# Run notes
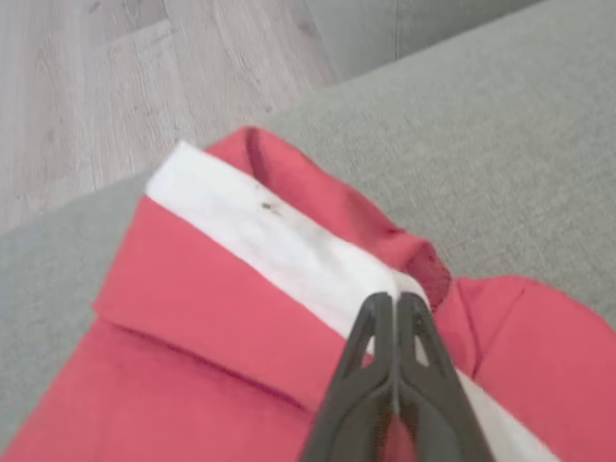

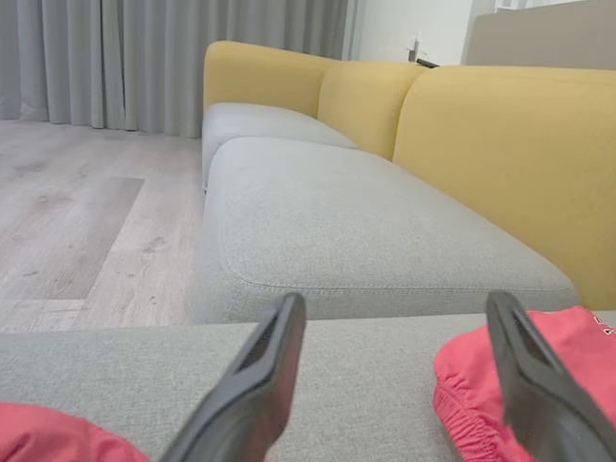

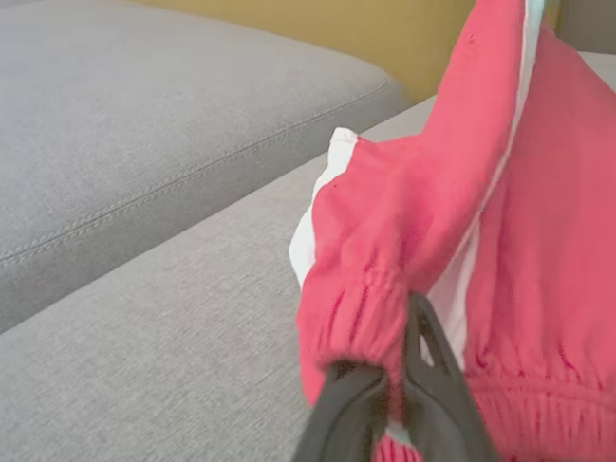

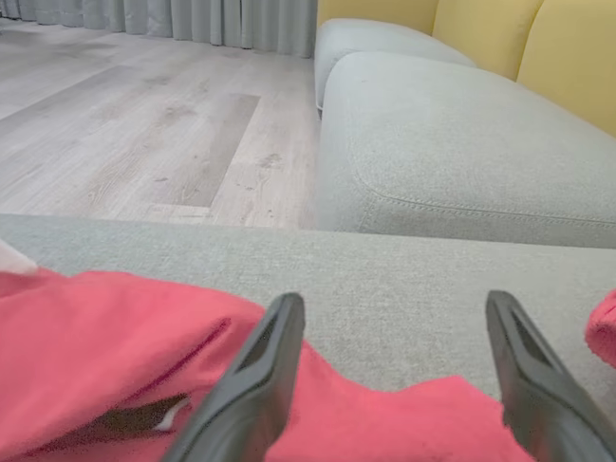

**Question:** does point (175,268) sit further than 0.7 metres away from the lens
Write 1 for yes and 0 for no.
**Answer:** 0

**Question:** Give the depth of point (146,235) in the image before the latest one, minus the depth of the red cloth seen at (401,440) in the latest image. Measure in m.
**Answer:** 0.321 metres

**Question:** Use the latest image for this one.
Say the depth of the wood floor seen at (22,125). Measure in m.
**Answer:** 1.591 metres

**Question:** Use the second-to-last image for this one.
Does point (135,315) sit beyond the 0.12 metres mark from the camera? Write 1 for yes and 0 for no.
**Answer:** 1

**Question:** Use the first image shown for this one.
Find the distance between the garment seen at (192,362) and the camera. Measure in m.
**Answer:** 0.141 metres

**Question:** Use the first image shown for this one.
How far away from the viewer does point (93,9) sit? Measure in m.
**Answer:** 1.168 metres

